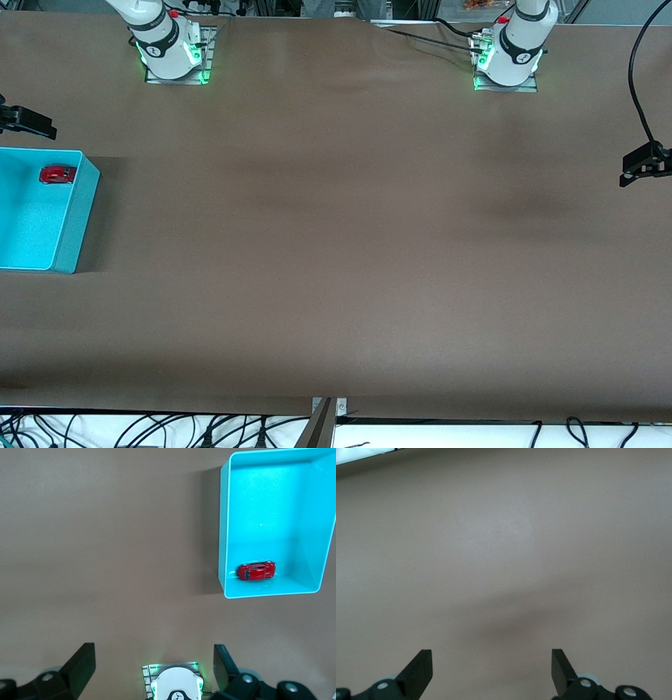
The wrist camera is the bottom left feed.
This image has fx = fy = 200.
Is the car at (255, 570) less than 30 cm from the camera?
no
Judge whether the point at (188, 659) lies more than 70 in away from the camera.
no
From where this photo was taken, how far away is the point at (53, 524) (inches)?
around 21.3 in
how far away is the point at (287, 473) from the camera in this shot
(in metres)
around 0.505 m
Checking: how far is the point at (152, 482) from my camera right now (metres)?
around 0.511 m
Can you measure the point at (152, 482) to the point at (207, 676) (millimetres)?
around 677 mm
